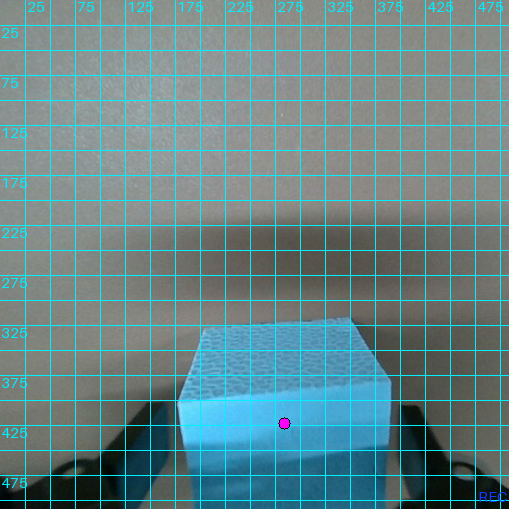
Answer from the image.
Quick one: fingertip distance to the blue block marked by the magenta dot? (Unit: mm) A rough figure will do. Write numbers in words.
forty-nine millimetres
